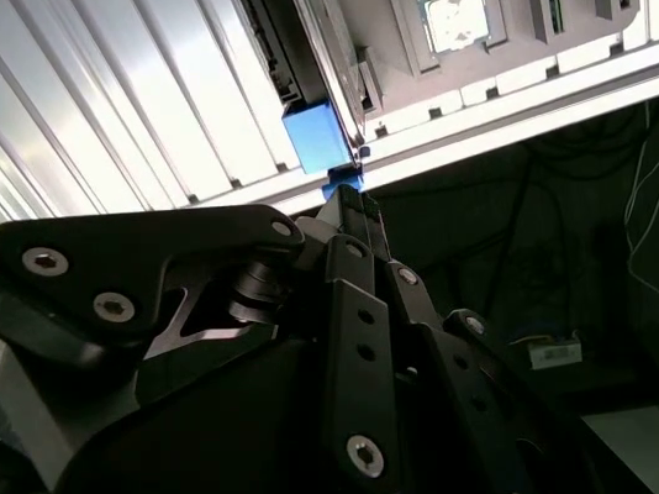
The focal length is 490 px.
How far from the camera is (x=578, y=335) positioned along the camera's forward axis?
150.1 cm

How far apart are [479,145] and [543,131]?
0.146ft

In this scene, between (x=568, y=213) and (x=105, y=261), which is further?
(x=568, y=213)

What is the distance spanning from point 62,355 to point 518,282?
145.7cm

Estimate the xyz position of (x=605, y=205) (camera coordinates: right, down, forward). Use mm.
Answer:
(718, -108, 1282)

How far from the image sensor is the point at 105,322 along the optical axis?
0.225ft

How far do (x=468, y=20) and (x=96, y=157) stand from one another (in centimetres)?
28.6

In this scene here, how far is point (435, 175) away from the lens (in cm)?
125.0

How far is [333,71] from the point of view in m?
0.189

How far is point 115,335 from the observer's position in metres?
0.068

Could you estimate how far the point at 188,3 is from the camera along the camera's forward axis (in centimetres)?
31.5

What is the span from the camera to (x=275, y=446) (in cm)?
6.8

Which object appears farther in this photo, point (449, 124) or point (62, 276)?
point (449, 124)

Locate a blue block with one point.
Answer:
(316, 138)

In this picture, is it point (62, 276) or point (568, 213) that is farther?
point (568, 213)

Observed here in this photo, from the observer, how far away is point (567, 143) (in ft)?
3.930

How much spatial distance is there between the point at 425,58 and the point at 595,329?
1443mm

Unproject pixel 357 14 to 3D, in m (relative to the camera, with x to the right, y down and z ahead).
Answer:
(0.017, -0.146, 0.306)
